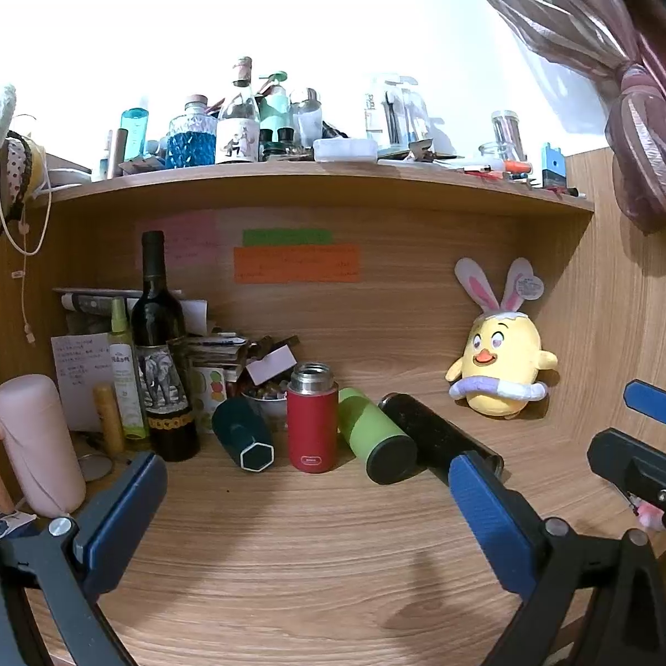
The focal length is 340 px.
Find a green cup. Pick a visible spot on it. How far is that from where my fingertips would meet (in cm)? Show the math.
Where the fingertips would meet: pixel (308, 446), depth ≈ 13.1 cm
Green cup: pixel (386, 453), depth ≈ 36.0 cm
Ahead = object depth − fingertip depth = 36.0 − 13.1 = 22.9 cm
Right of the fingertips ≈ 8.7 cm
Down from the fingertips ≈ 7.1 cm
Total distance = √(ahead² + right² + down²) = √(22.9² + 8.7² + 7.1²) = 25.5 cm
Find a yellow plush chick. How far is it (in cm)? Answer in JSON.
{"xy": [500, 363], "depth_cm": 47.0}
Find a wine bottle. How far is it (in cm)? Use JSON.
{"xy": [156, 318], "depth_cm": 36.9}
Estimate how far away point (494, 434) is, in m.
0.465
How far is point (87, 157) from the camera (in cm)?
47.1
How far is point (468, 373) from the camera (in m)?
0.526
